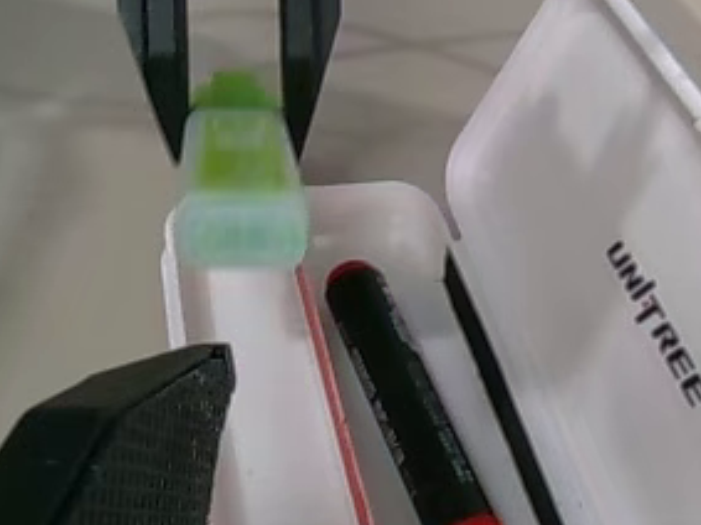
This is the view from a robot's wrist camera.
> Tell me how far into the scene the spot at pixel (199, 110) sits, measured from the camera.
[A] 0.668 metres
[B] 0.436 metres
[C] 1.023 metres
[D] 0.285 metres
[D]
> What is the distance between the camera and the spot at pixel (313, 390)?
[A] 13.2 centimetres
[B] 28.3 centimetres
[B]
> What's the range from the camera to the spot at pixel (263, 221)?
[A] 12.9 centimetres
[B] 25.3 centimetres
[B]
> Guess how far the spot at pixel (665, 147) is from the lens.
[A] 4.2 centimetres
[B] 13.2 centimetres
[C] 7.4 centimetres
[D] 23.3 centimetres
[D]
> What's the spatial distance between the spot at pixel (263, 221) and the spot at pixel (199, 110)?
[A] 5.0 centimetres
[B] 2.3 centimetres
[A]
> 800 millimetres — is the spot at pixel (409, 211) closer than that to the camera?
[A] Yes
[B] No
[A]
